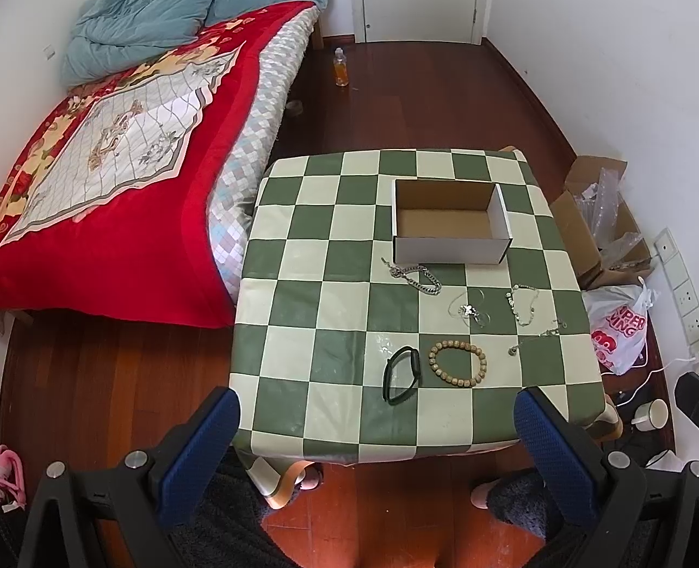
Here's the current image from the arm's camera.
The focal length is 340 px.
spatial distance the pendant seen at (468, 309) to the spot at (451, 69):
185 cm
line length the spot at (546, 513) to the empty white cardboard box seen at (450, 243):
47 cm
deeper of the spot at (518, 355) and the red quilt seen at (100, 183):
the red quilt seen at (100, 183)
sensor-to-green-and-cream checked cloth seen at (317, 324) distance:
49 cm
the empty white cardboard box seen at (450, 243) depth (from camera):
47 cm
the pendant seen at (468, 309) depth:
47 cm
